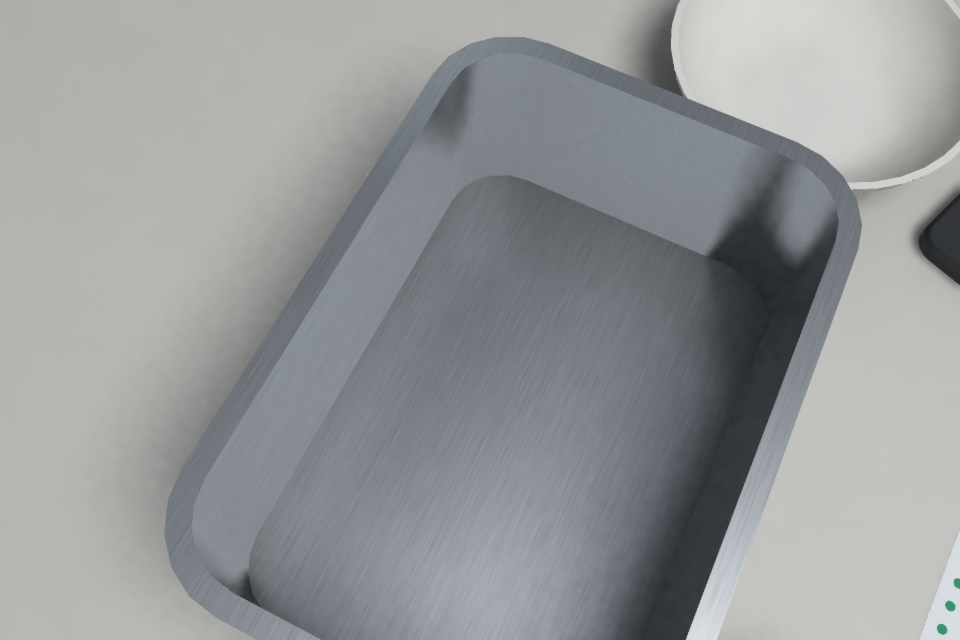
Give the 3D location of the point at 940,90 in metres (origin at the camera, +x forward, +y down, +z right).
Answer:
(0.394, -0.096, 0.193)

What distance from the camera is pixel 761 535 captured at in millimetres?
334

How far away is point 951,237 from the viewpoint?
37.6 cm

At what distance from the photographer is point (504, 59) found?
1.058 ft

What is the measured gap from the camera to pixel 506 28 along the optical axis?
42.4 centimetres

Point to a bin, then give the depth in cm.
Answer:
[525, 371], 35.3 cm

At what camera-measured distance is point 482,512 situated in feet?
1.087

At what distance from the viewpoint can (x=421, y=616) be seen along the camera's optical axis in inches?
12.46

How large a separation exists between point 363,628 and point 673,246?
18.7 centimetres

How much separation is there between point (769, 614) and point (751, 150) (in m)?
0.158

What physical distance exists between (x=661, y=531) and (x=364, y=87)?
8.80 inches

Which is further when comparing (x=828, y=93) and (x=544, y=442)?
(x=828, y=93)

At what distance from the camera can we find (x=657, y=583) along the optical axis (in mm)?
323

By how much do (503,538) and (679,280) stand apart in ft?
0.405

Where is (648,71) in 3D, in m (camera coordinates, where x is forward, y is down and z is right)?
(0.416, -0.110, 0.075)

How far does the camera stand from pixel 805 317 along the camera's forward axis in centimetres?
28.5

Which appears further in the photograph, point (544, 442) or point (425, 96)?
point (544, 442)

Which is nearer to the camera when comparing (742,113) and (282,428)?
(282,428)
